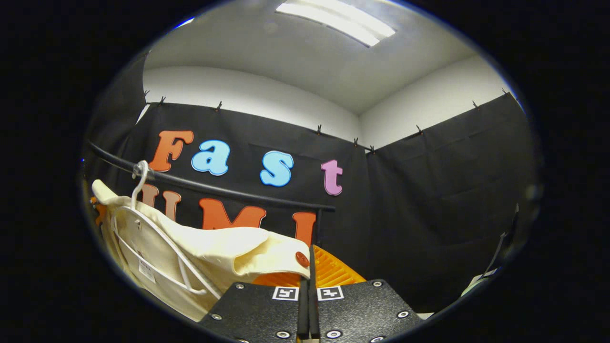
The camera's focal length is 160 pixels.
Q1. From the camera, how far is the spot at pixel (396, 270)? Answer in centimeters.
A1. 76.9 centimeters

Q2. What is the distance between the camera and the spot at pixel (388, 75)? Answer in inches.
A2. 53.6 inches

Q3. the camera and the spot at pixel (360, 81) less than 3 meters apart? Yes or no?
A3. yes

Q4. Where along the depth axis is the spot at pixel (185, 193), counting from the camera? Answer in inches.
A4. 27.1 inches

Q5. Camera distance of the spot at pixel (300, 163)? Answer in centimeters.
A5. 107.3 centimeters

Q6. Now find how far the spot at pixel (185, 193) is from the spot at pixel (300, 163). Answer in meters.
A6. 0.806 meters

